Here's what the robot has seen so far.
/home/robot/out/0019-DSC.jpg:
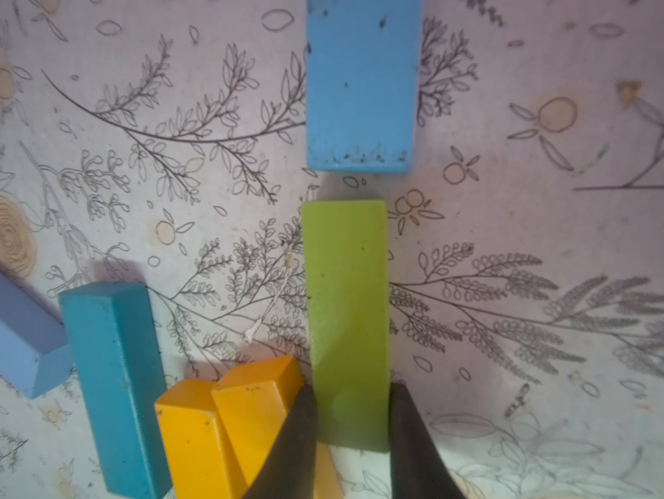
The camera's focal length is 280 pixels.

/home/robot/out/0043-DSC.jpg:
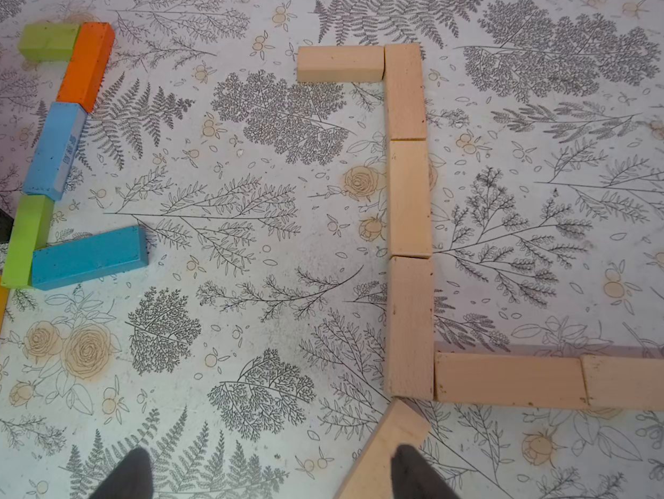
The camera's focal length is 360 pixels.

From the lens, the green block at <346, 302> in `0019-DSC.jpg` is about 8.1 centimeters away.
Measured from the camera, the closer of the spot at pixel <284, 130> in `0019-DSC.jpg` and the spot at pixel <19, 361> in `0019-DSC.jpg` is the spot at pixel <284, 130> in `0019-DSC.jpg`.
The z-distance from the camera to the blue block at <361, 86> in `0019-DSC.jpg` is 6.8 centimeters.
